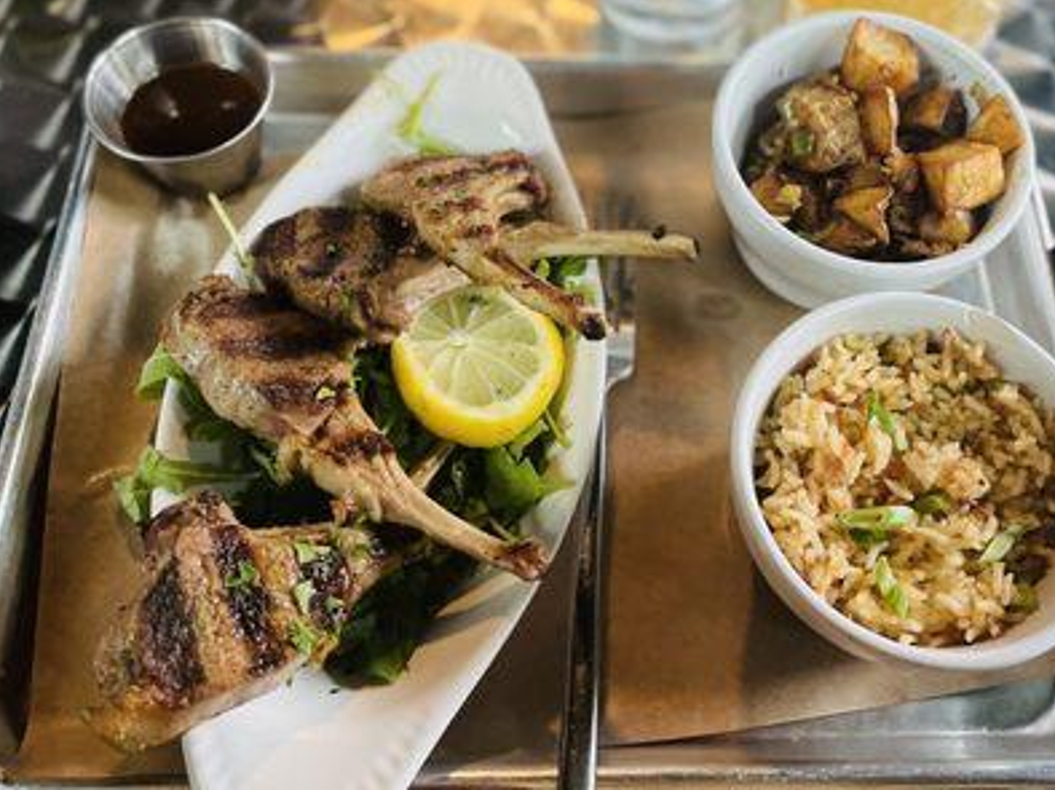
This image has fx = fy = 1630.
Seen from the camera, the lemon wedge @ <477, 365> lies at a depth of 19 inches.
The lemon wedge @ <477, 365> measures 2 inches across.
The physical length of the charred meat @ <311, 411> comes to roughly 5 inches.
